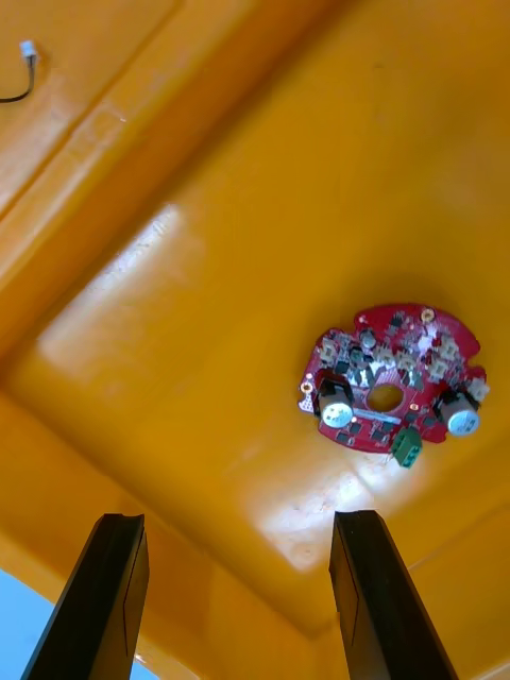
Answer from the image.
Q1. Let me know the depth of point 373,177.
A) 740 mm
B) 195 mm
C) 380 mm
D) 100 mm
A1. B

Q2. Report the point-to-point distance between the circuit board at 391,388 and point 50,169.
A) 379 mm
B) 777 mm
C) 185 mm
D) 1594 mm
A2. C

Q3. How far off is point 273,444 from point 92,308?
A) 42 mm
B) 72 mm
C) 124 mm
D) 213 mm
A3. C

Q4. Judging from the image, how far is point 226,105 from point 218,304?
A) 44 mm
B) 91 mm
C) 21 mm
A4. B

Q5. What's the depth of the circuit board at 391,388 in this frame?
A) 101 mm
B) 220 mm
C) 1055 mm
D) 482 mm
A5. B

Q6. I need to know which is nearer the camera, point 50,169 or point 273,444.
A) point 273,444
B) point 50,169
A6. B

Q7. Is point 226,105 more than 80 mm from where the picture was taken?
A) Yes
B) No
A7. A

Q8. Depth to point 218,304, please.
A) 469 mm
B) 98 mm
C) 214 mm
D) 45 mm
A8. C

